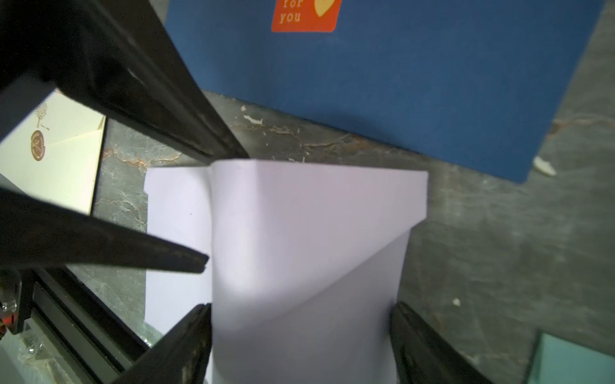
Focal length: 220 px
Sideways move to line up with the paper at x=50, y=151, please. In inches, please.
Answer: left by 10.2
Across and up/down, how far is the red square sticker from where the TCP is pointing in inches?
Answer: left by 0.1 / up by 4.5
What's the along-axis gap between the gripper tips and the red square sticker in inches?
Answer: 3.1
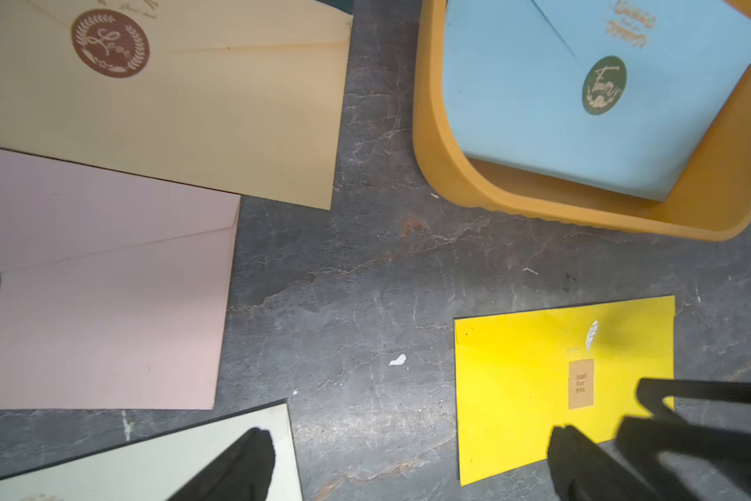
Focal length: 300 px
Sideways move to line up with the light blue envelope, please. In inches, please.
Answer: right by 4.4
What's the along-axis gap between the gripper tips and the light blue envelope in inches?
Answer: 6.0
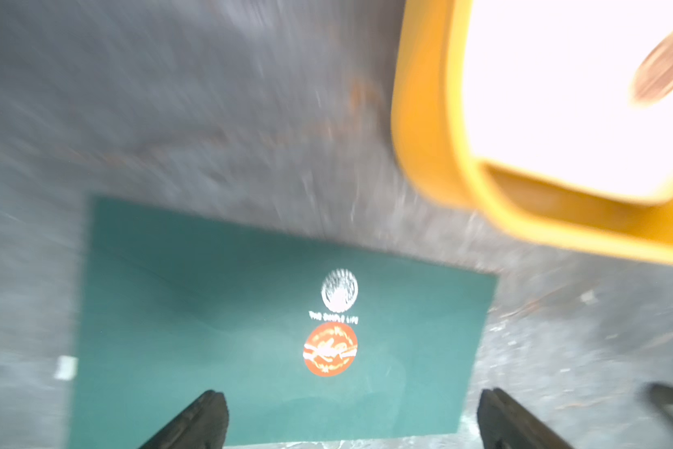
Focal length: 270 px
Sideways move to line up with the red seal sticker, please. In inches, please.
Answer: left by 0.5
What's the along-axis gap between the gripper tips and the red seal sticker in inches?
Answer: 2.1
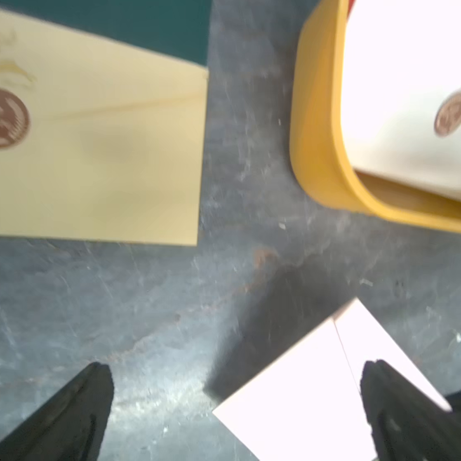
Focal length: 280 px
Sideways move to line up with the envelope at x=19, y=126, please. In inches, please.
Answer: left by 4.5
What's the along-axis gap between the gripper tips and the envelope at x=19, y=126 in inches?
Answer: 3.4
